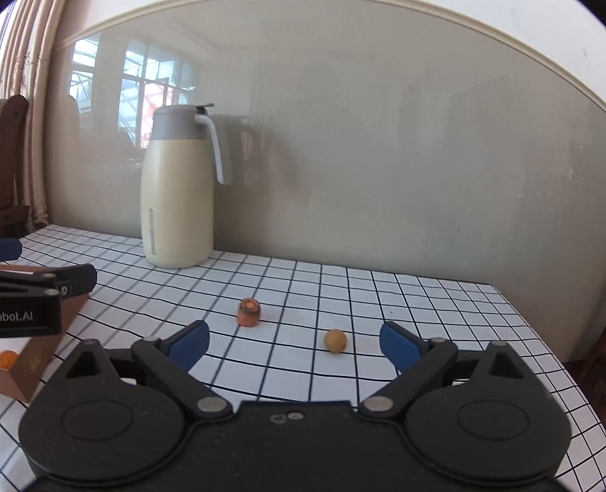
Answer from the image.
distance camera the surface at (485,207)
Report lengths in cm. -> 47.6 centimetres.
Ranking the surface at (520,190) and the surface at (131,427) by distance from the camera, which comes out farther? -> The surface at (520,190).
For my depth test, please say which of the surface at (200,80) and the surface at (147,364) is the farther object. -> The surface at (200,80).
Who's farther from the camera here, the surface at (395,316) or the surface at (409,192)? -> The surface at (409,192).
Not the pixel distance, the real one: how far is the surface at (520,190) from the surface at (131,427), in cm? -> 67.6 centimetres.
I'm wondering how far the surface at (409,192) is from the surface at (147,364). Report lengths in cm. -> 51.5 centimetres.
